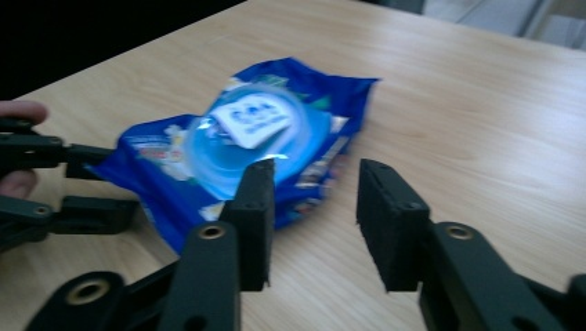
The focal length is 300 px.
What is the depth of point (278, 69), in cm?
29.1
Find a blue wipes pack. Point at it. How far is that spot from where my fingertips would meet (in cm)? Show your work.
Where the fingertips would meet: at (315, 182), depth ≈ 11.2 cm
Blue wipes pack: at (284, 116), depth ≈ 23.2 cm
Ahead = object depth - fingertip depth = 23.2 - 11.2 = 12.0 cm
Right of the fingertips ≈ -1.5 cm
Down from the fingertips ≈ -4.4 cm
Straight-line distance = √(ahead² + right² + down²) = √(12.0² + (-1.5)² + (-4.4)²) = 12.9 cm
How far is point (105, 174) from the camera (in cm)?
19.6
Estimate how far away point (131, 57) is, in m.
0.39
